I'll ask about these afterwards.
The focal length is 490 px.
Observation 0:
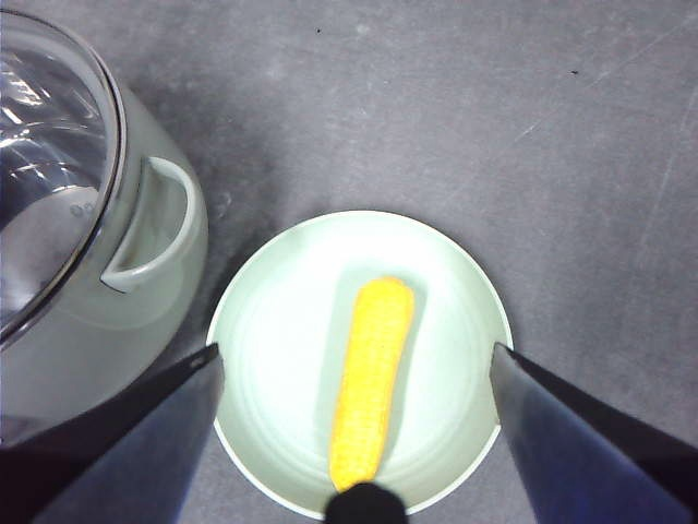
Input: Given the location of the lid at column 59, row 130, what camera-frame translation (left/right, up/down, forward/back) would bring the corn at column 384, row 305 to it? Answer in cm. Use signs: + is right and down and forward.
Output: (-23.4, -12.4, +4.4)
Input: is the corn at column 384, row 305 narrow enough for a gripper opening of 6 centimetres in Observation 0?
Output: yes
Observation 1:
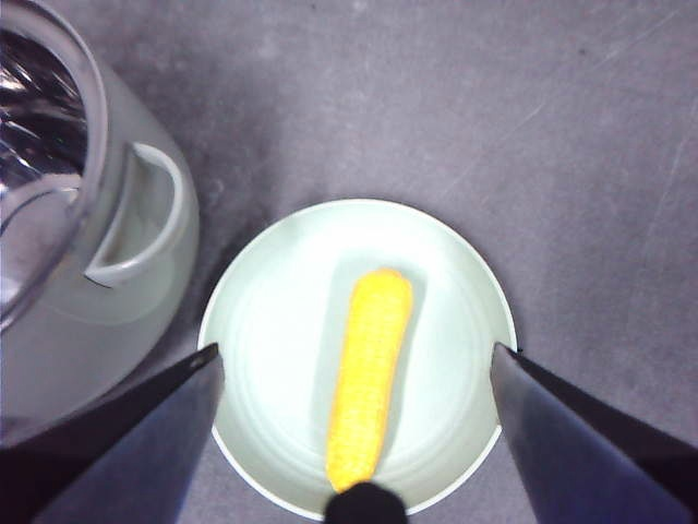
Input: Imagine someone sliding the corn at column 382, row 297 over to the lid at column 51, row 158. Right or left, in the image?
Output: left
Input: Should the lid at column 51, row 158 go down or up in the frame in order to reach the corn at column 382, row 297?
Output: down
